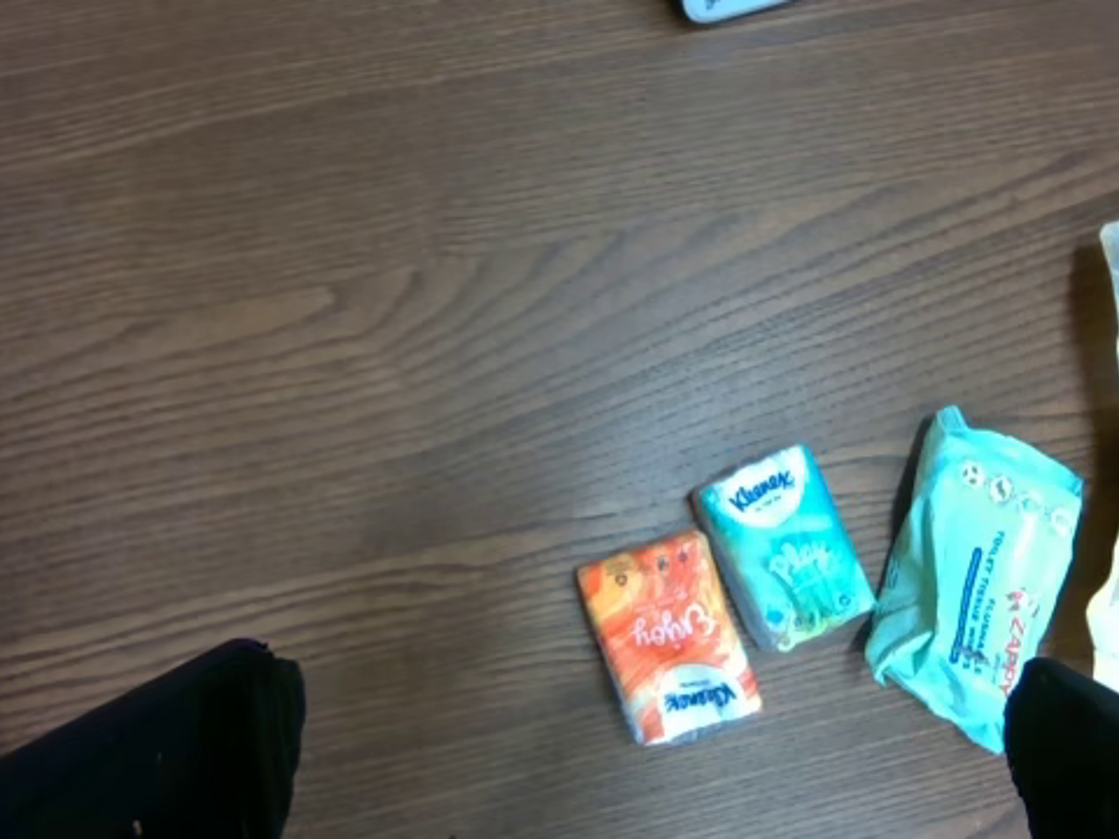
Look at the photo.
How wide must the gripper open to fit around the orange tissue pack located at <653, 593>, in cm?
I'd estimate 5.0cm.
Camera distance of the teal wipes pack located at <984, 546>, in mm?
315mm, roughly.
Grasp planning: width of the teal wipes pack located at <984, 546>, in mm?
70mm, roughly.
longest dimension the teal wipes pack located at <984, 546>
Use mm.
I'd say 119mm.
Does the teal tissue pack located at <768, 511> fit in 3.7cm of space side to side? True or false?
false
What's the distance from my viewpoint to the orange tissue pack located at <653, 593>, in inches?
Close to 11.5in.
